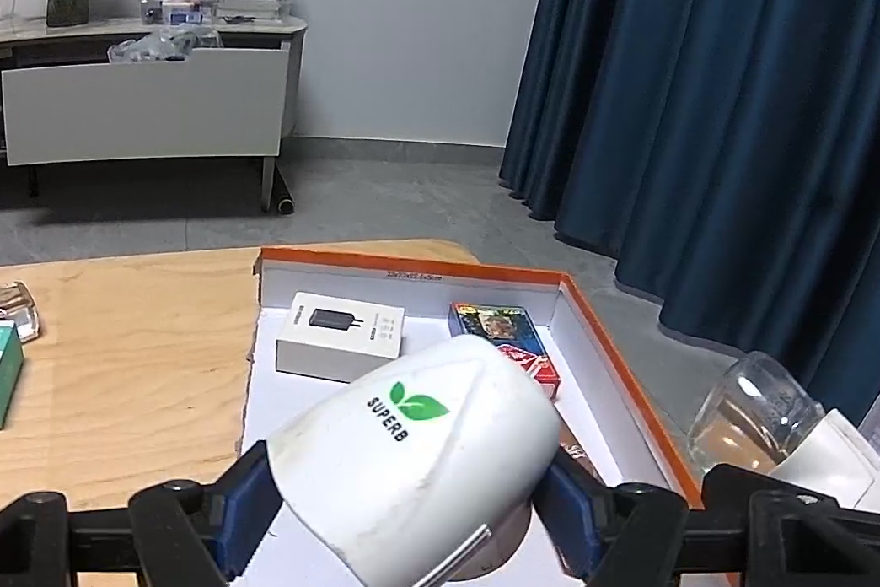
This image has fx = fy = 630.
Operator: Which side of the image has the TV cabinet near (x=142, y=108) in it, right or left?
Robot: left
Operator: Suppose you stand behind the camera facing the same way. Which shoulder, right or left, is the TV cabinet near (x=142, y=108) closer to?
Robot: left
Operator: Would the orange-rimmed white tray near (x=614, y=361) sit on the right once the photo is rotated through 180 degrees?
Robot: no
